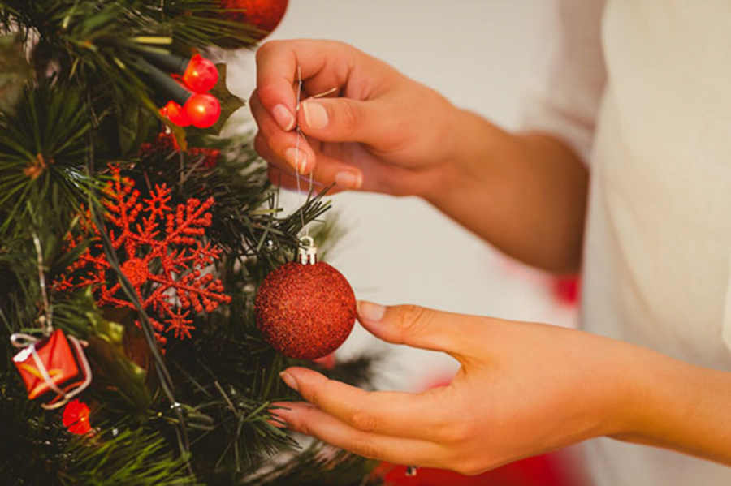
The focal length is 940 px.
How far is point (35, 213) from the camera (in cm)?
36.7
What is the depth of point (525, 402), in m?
0.495
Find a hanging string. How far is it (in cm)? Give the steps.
Pixel: (296, 150)
Endpoints: (301, 69), (304, 234)
Span in the image = √((304 - 301)² + (234 - 69)²) = 165 px
Real span ≈ 8.8 cm
Depth = focal length · real span / span in the image = 940 · 8.8 / 165 = 50.1 cm
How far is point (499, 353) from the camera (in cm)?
49.4
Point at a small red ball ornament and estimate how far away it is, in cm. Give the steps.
Pixel: (305, 307)
Endpoints: (303, 359), (309, 238)
Span in the image = √((309 - 303)² + (359 - 238)²) = 121 px
Real span ≈ 5.7 cm
Depth = focal length · real span / span in the image = 940 · 5.7 / 121 = 44.3 cm
